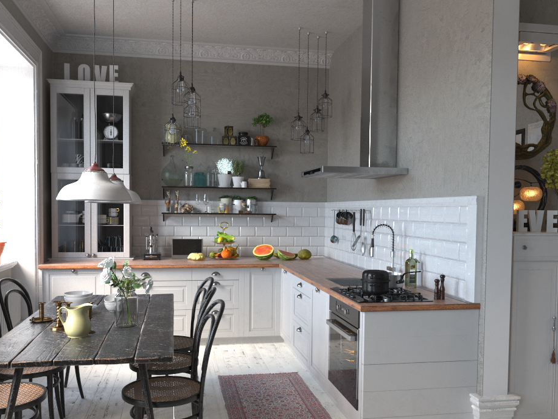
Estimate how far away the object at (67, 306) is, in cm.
299.7
